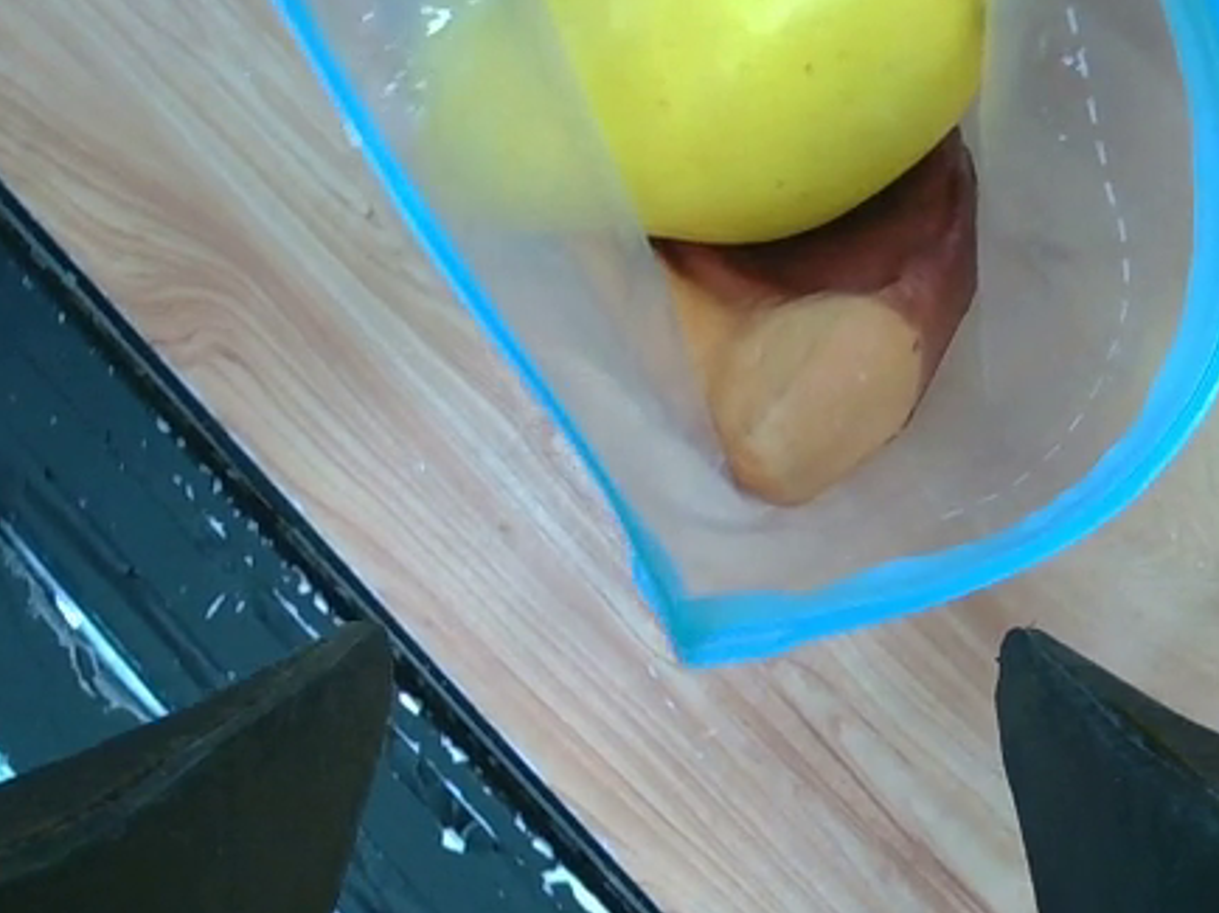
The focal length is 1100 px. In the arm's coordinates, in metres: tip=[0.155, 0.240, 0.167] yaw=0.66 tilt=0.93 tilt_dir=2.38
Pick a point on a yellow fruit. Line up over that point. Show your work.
Yellow fruit: pixel (765, 9)
Spot straight below the gripper: (817, 612)
Error right in the image ~ 0.010 m, after correcting for the viewing angle (in raw pixels, the point is left of the landing spot)
Error up in the image ~ 0.091 m
Image right, in the arm's axes = (cos(yaw), sin(yaw)) = (cos(0.66), sin(0.66)) = (0.790, 0.613)
Image up, in the arm's axes = (-sin(yaw), cos(yaw)) = (-0.613, 0.790)
Move = error right * image right + error up * image up = 0.010 * (0.790, 0.613) + 0.091 * (-0.613, 0.790) = (-0.048, 0.078) m
Target = tip + move = (0.155, 0.240) + (-0.048, 0.078) = (0.107, 0.318) m
Distance to move = sqrt((-0.048)**2 + 0.078**2) = 0.092 m
Lined up to begin with (within 0.02 m)? 0.092 >= 0.02, so no
